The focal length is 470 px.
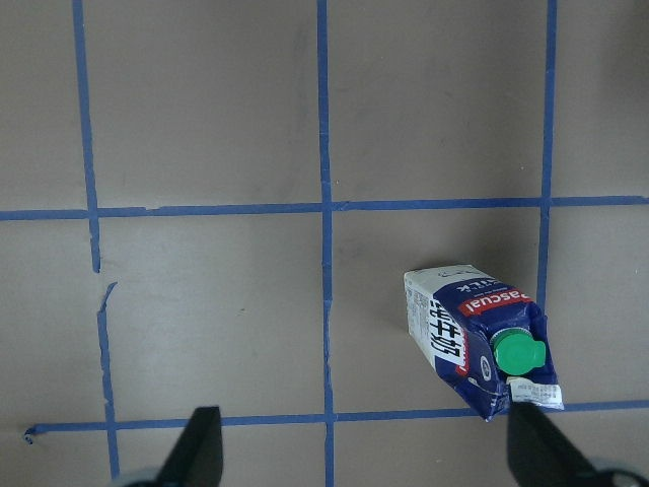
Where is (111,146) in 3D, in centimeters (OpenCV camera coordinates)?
(-22.6, -9.6, 48.2)

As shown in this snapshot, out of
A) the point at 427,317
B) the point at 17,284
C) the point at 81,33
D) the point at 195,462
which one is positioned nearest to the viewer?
the point at 195,462

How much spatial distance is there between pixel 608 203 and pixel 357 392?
348mm

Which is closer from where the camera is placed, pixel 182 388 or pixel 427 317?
pixel 427 317

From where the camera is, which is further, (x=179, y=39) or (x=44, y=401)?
(x=44, y=401)

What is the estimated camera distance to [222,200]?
19.46 inches

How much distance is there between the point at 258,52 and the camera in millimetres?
475

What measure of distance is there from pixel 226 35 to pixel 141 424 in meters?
0.431

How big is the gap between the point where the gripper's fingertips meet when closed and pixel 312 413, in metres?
0.398

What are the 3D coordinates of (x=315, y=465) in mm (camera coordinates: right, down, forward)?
(-17, 260, 541)

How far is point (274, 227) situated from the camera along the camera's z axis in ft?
1.643

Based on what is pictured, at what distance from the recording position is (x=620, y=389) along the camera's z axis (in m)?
0.545

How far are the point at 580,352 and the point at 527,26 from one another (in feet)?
1.190

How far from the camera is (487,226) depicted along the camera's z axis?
1.675 feet

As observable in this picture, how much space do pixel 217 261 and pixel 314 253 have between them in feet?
0.344

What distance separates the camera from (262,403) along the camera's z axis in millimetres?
528

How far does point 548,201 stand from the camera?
20.06 inches

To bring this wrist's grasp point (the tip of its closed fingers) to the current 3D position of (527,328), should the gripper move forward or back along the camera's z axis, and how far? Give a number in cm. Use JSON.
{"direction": "forward", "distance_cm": 17.8}

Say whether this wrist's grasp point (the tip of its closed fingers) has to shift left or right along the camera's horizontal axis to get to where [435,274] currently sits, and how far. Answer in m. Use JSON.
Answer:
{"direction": "right", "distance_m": 0.094}

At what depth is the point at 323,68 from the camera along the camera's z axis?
1.574 feet

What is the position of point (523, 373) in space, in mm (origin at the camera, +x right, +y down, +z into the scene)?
(137, 94, 331)

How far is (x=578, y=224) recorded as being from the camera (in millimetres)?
515

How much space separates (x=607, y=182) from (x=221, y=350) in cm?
46.1

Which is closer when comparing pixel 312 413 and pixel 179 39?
pixel 179 39

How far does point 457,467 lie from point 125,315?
0.418m

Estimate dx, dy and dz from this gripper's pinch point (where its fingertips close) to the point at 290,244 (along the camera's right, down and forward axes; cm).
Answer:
(-5.4, -5.6, 34.5)

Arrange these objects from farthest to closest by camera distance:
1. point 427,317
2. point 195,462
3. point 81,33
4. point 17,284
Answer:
point 17,284
point 81,33
point 427,317
point 195,462
